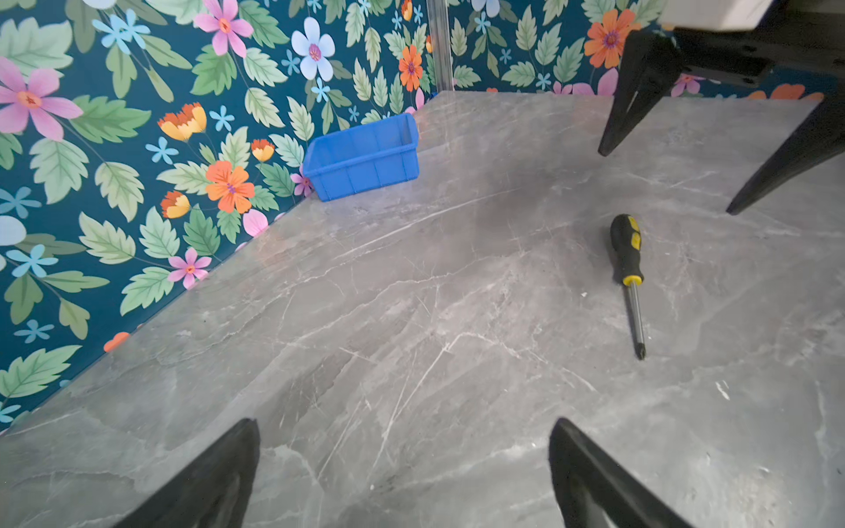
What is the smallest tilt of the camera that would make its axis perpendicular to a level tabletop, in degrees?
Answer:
46 deg.
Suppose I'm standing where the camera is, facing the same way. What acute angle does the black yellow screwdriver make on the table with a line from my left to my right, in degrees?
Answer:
78 deg.
